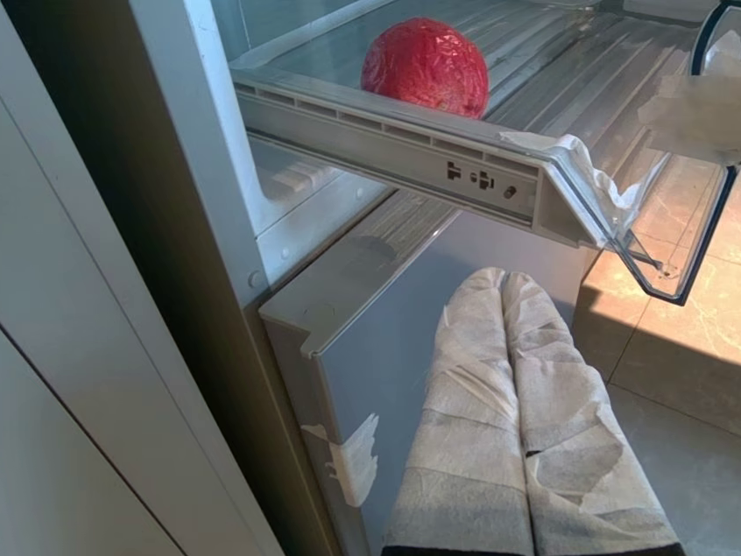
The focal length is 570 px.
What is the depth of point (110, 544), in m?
0.340
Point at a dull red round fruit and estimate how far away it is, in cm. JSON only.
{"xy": [425, 64], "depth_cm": 31.4}
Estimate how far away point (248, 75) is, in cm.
34.0
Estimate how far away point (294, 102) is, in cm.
32.0
